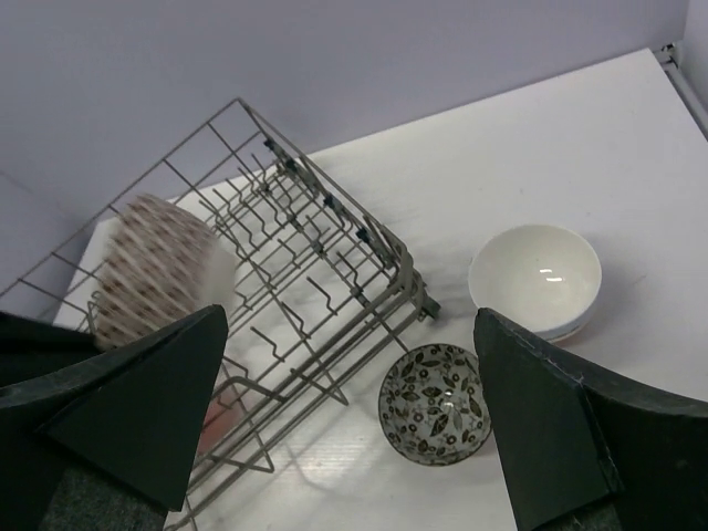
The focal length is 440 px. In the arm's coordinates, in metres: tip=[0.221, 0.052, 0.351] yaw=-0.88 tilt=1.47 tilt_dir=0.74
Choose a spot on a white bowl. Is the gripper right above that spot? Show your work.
White bowl: pixel (537, 273)
Spot straight below the gripper: (506, 467)
Error right in the image ≈ 0.067 m
Error up in the image ≈ 0.172 m
Image right, in the arm's axes = (cos(yaw), sin(yaw)) = (cos(-0.88), sin(-0.88)) = (0.637, -0.771)
Image up, in the arm's axes = (-sin(yaw), cos(yaw)) = (0.771, 0.637)
Move = error right × image right + error up × image up = 0.067 × (0.637, -0.771) + 0.172 × (0.771, 0.637) = (0.175, 0.058) m
New position = tip + move = (0.221, 0.052) + (0.175, 0.058) = (0.396, 0.110) m
Distance to move = √(0.175² + 0.058²) = 0.184 m
Lined up (within 0.02 m)? 0.184 ≥ 0.02, so no
